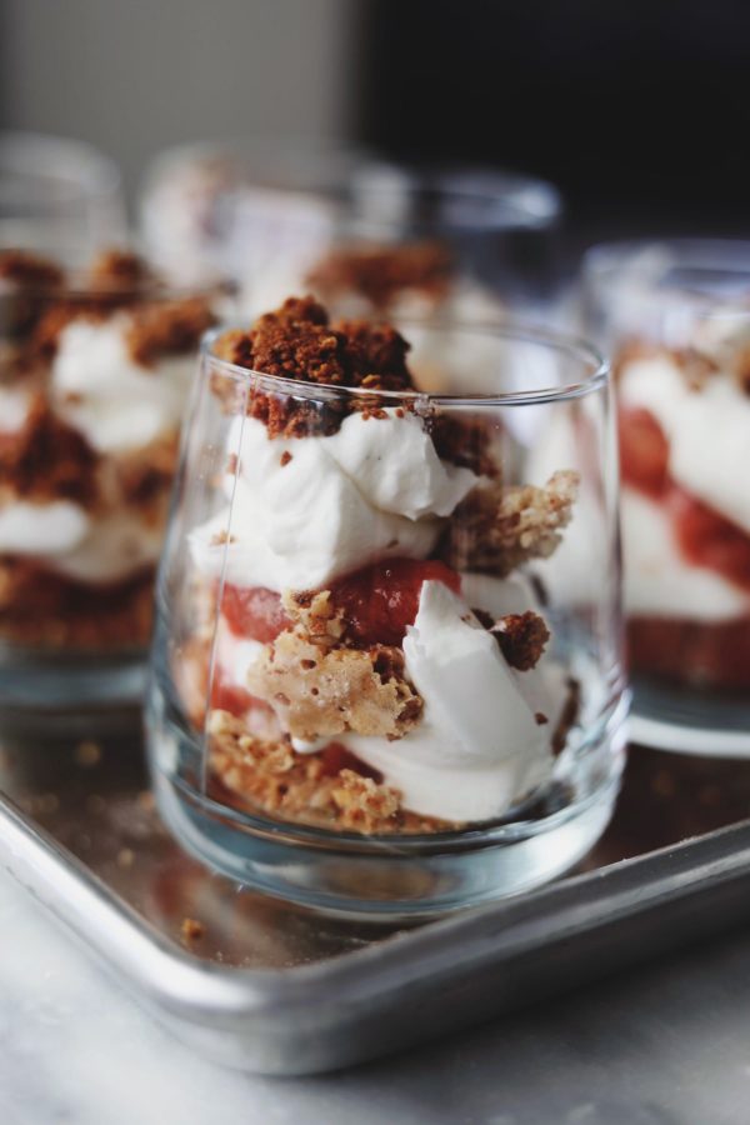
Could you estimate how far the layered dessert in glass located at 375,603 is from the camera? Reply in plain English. Maybe 369 millimeters.
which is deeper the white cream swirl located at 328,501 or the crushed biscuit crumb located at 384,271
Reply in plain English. The crushed biscuit crumb.
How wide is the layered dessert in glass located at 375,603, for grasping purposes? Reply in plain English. It measures about 82 millimeters.
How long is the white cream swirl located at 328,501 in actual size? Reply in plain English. Maybe 48 millimeters.
